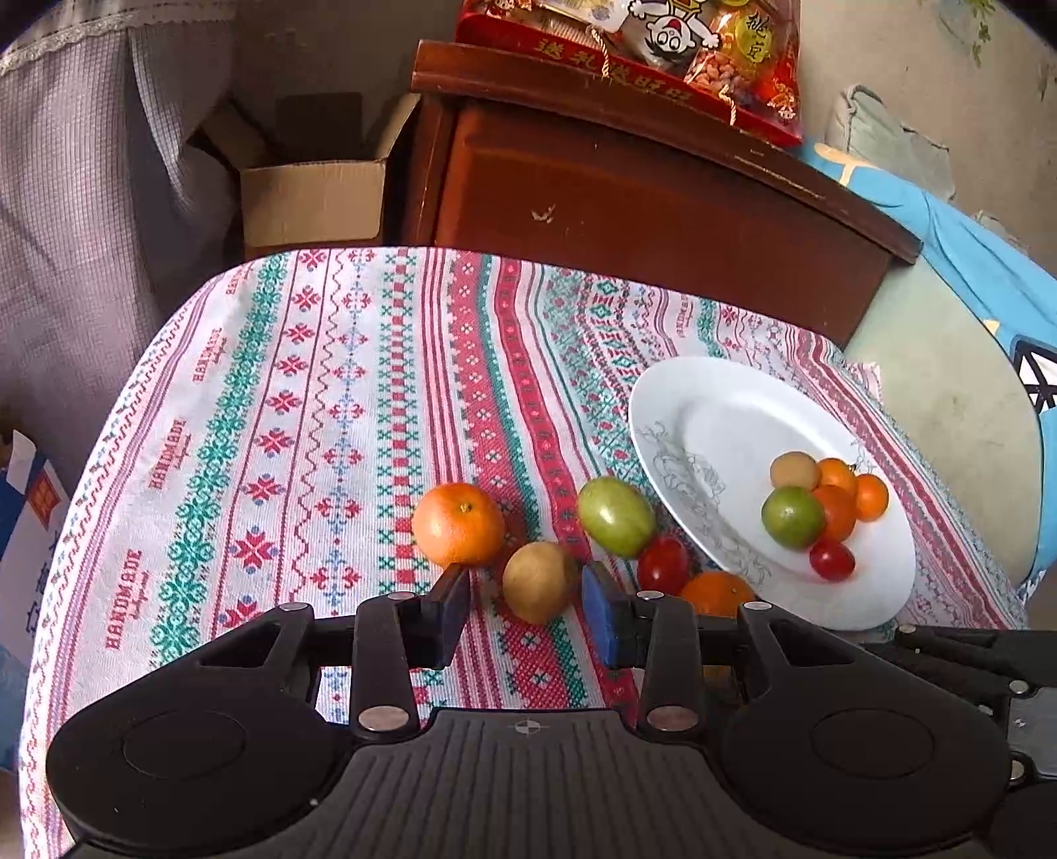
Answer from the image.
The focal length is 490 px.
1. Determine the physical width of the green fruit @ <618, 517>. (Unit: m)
0.035
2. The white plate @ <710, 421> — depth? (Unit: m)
0.282
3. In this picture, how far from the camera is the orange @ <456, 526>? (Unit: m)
0.166
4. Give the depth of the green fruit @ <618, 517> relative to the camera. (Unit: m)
0.192
